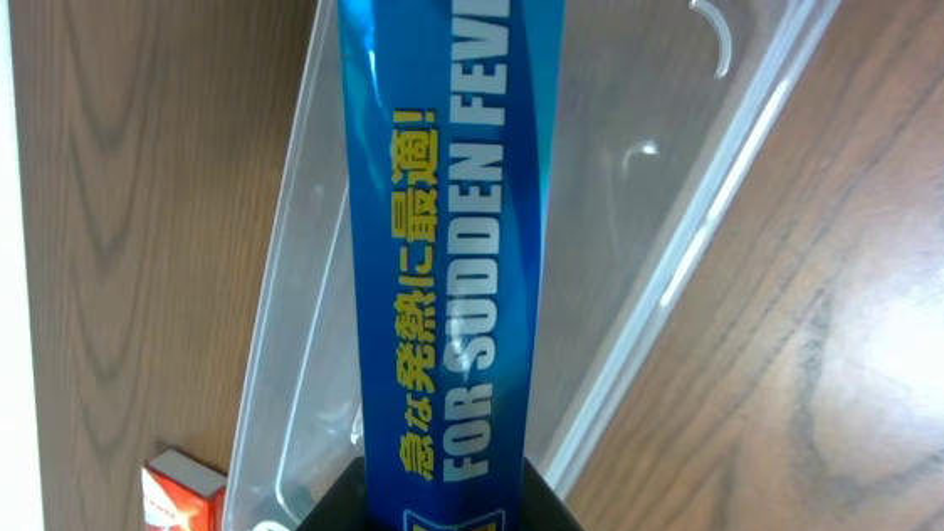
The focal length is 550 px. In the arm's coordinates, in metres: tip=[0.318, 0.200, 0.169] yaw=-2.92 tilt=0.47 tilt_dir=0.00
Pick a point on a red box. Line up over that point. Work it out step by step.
Red box: pixel (182, 484)
Spot straight below the gripper: (617, 263)
Gap right in the picture ≈ -0.284 m
Gap up in the picture ≈ -0.196 m
Picture right, in the arm's axes = (cos(yaw), sin(yaw)) = (cos(-2.92), sin(-2.92)) = (-0.976, -0.220)
Picture up, in the arm's axes = (-sin(yaw), cos(yaw)) = (0.220, -0.976)
Move = gap right * picture right + gap up * picture up = -0.284 * (-0.976, -0.220) + (-0.196) * (0.220, -0.976) = (0.234, 0.254) m
New position = tip + move = (0.318, 0.200) + (0.234, 0.254) = (0.552, 0.454) m
Length of the move = sqrt(0.234^2 + 0.254^2) = 0.345 m
Lined up already (within 0.02 m)? 0.345 >= 0.02, so no
